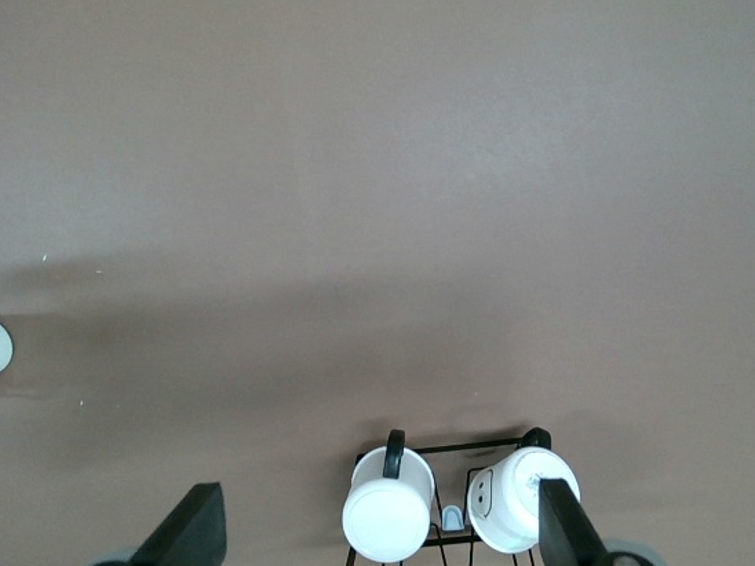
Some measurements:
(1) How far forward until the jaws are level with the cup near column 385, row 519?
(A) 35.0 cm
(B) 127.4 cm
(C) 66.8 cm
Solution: (A) 35.0 cm
